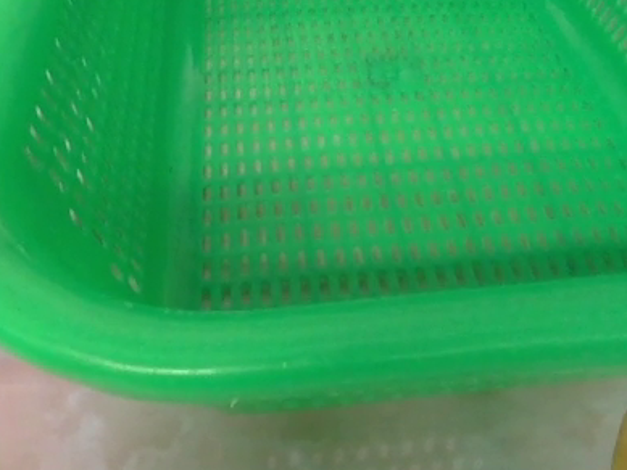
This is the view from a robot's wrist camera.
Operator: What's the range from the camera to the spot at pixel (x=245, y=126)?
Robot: 26.4 cm
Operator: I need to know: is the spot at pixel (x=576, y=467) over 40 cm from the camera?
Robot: No
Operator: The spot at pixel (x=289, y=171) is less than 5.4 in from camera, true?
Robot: No
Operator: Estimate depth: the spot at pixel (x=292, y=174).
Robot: 24.7 cm
